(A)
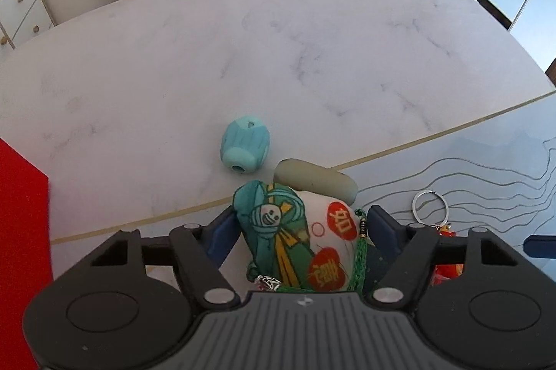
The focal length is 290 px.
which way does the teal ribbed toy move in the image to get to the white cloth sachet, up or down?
down
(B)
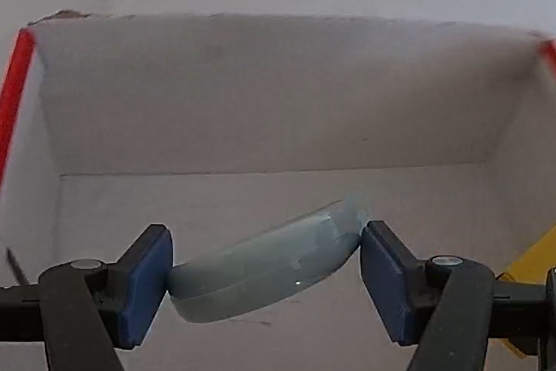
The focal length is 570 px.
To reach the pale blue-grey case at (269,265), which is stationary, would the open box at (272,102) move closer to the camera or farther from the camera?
closer
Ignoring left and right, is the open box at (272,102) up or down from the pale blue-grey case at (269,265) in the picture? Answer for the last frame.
up
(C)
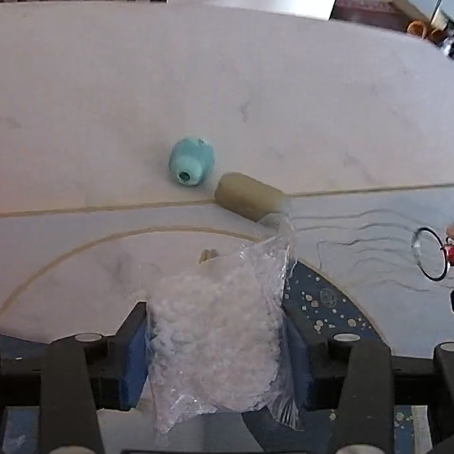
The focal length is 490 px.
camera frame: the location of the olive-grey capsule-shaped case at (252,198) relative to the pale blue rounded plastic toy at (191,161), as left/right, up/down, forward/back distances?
right 4.1 cm, down 2.5 cm, back 0.9 cm
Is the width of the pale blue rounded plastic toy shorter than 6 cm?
yes
